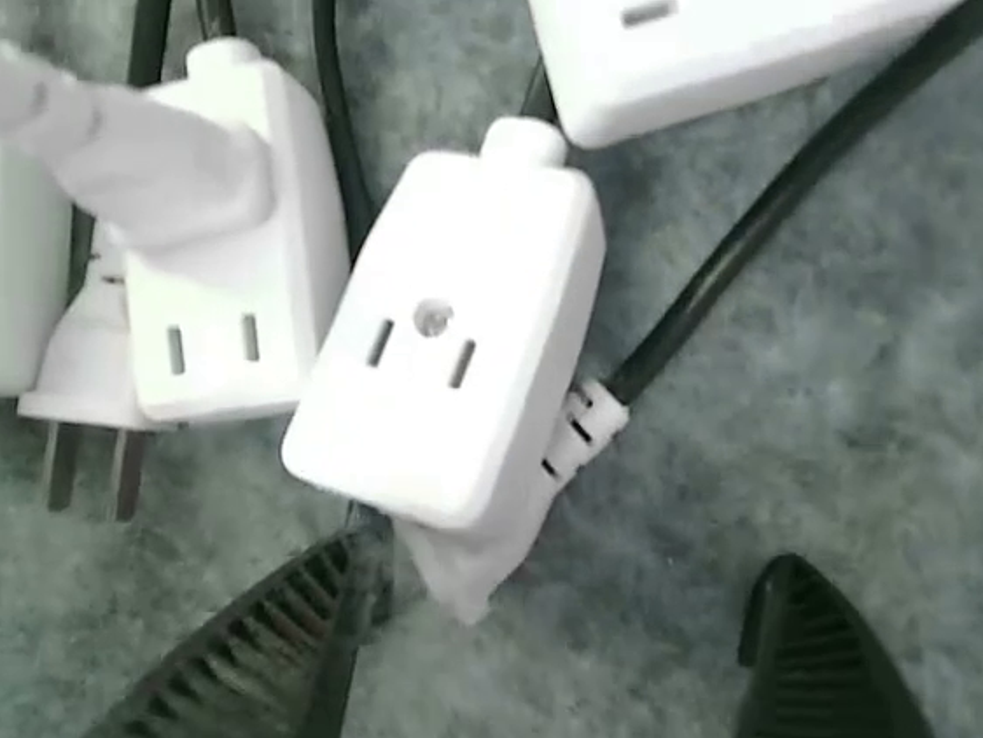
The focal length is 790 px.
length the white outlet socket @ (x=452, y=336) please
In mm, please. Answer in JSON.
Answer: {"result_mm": 56}
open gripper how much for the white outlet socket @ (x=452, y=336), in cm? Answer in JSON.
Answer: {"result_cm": 3.2}
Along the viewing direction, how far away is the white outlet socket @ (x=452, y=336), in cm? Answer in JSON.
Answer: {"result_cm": 10.0}
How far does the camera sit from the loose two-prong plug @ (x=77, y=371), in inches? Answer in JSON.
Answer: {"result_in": 5.0}
